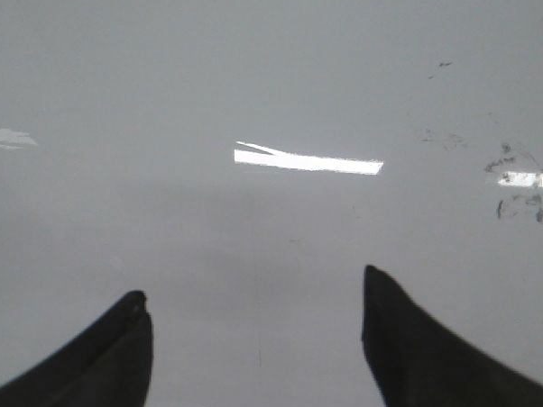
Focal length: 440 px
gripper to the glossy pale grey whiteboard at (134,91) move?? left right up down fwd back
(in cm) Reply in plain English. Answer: Seen from the gripper's frame, the fingertips reach the glossy pale grey whiteboard by moving 9.6 centimeters to the left, 2.7 centimeters up and 25.6 centimeters forward.
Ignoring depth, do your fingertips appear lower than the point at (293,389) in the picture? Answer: No.
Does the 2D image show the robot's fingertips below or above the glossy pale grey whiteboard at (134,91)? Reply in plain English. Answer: In the 2D image, the robot's fingertips are below the glossy pale grey whiteboard at (134,91).
